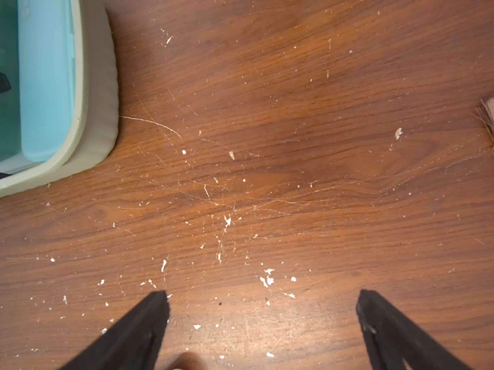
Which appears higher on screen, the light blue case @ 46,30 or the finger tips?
The light blue case @ 46,30.
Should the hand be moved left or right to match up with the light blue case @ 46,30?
left
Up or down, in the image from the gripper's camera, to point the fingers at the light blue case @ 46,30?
up
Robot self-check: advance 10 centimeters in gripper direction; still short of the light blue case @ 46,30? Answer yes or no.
Yes.
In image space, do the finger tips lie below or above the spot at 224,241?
Below.
